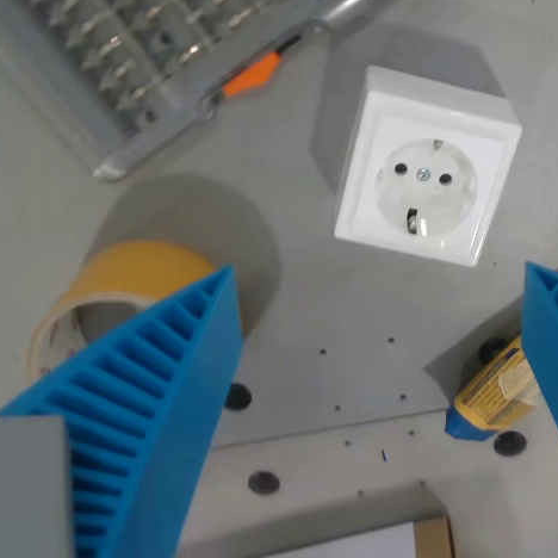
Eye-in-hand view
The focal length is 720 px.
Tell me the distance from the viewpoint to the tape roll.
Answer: 31.4 cm
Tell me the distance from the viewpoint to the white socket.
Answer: 28.8 cm
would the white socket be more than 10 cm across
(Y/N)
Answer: N
